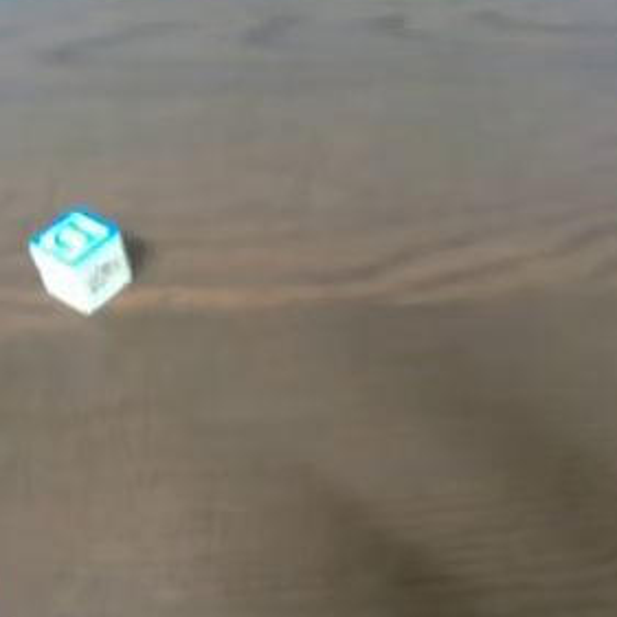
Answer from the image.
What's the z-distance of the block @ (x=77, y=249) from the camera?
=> It's 31.3 centimetres away.
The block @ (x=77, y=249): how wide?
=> I'd estimate 4.4 centimetres.
